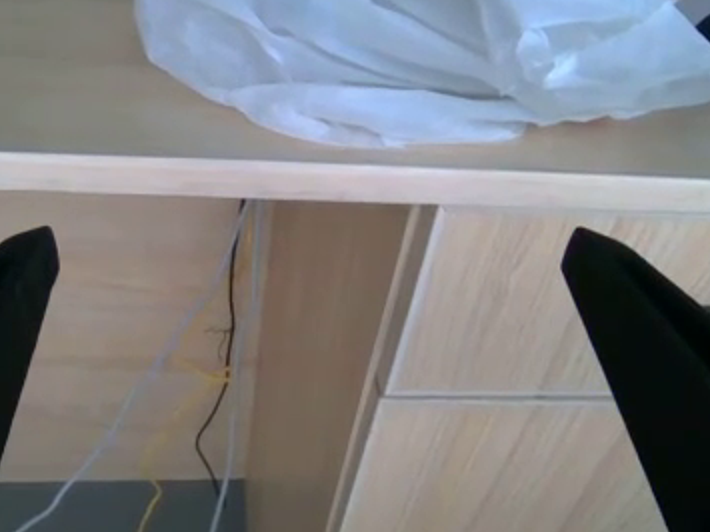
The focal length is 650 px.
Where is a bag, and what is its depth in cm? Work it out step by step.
Position in the image: (391, 23)
Opposite edges: (137, 24), (689, 24)
Apparent size = 689 - 137 = 552 px
Physical size: about 24.5 cm
Distance from the camera = focal length * physical size / apparent size = 650 * 24.5 / 552 = 28.8 cm
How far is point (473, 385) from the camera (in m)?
0.38
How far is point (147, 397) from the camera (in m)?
1.01
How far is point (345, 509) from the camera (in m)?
0.46
